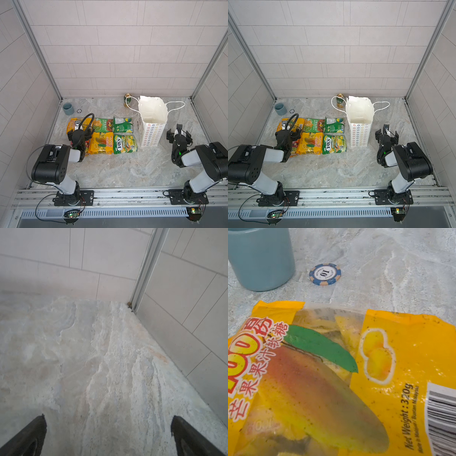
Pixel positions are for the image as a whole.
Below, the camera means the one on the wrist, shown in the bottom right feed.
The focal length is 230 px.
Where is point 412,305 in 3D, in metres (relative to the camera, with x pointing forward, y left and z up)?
(0.253, -0.072, 0.036)

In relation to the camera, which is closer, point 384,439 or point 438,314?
point 384,439

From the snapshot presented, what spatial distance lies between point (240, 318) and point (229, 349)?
4.43 inches

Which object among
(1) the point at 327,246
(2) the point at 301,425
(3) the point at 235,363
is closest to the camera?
(2) the point at 301,425

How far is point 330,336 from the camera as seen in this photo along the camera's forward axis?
0.527ft

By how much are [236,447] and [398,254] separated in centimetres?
28.0

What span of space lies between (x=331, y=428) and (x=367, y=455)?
2.0cm

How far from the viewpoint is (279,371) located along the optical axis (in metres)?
0.14

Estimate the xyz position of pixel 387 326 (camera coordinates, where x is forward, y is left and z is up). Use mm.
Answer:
(165, -31, 10)

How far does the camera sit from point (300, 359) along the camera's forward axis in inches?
5.78

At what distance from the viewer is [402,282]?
275 millimetres

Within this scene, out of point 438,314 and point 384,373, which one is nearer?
point 384,373

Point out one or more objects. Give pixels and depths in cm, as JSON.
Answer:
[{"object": "chip", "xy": [325, 273], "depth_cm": 29.0}]

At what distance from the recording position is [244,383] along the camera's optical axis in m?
0.13

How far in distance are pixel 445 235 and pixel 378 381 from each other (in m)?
0.27

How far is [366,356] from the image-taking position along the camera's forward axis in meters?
0.15

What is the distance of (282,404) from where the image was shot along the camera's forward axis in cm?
12.5

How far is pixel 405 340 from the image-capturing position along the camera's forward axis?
0.520 feet
